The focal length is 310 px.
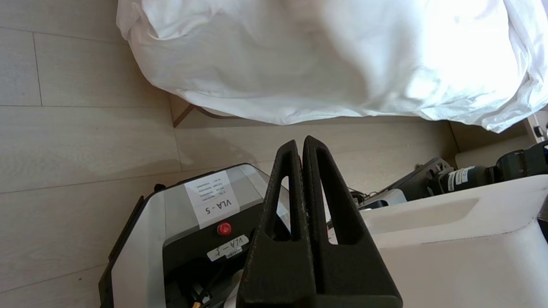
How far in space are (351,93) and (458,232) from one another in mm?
625

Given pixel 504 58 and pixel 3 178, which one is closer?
pixel 3 178

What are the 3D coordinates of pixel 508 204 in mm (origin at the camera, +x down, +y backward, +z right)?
(38, -224, 174)

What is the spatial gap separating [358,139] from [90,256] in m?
1.161

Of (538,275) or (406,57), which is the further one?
(406,57)

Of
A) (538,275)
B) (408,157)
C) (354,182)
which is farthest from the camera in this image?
(408,157)

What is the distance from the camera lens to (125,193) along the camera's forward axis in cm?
78.4

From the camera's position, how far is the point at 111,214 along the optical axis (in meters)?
0.755

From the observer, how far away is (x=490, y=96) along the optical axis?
0.988 m

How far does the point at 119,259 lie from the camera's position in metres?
0.499

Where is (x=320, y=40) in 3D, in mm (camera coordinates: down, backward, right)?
(-207, -562, 84)

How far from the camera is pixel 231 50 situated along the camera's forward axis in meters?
0.506

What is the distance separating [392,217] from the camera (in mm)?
347

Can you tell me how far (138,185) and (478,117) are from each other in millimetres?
1135

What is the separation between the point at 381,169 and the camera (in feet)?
4.917

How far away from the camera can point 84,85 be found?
79.8cm

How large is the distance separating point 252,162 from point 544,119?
1545 millimetres

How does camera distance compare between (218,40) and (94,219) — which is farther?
(94,219)

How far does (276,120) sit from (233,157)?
0.325 meters

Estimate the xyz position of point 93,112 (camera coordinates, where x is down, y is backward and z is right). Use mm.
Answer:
(-107, -790, -467)

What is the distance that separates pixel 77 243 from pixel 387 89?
80.9cm

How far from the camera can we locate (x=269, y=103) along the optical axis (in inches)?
27.84

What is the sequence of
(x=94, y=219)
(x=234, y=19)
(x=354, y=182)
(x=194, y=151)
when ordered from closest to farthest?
(x=234, y=19)
(x=94, y=219)
(x=194, y=151)
(x=354, y=182)
